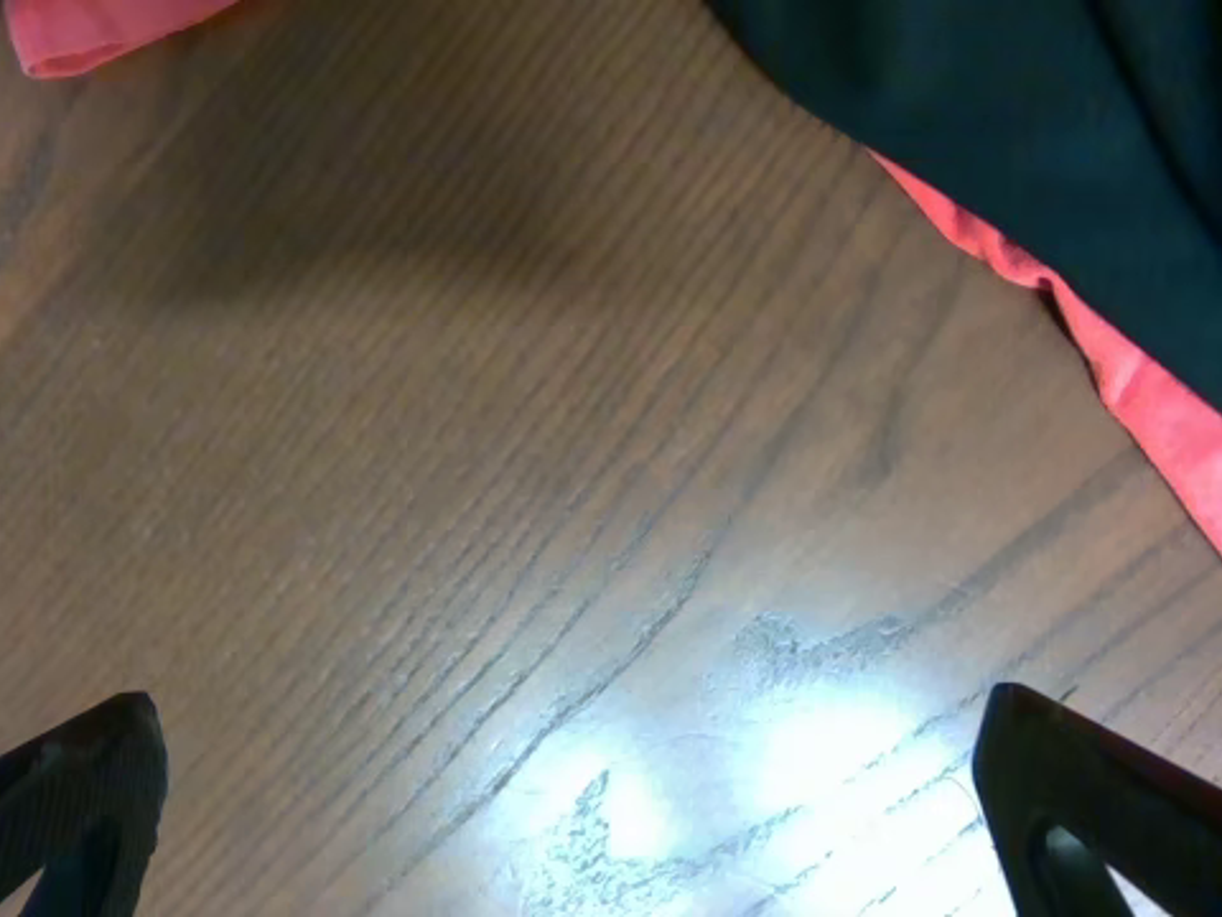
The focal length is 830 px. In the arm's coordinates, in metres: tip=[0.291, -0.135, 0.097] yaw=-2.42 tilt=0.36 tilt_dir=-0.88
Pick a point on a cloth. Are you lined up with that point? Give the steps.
Cloth: at (1149, 131)
Spot straight below the gripper: (559, 567)
Error right in the picture ≈ 0.130 m
Error up in the picture ≈ 0.100 m
Picture right, in the arm's axes = (cos(yaw), sin(yaw)) = (cos(-2.42), sin(-2.42)) = (-0.751, -0.661)
Picture up, in the arm's axes = (-sin(yaw), cos(yaw)) = (0.661, -0.751)
Move = error right × picture right + error up × picture up = 0.130 × (-0.751, -0.661) + 0.100 × (0.661, -0.751) = (-0.032, -0.161) m
Target = tip + move = (0.291, -0.135) + (-0.032, -0.161) = (0.259, -0.296) m
Length of the move = √((-0.032)² + (-0.161)²) = 0.164 m
Lined up (within 0.02 m)? 0.164 ≥ 0.02, so no
